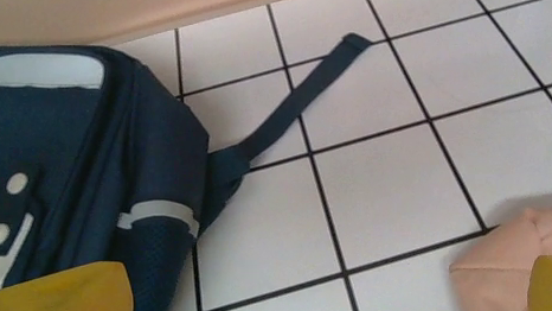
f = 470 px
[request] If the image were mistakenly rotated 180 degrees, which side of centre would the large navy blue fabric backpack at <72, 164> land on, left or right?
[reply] right
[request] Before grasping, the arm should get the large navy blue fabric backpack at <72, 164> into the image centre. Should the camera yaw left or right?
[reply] left
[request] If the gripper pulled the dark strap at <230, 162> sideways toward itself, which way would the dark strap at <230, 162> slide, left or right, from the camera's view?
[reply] right
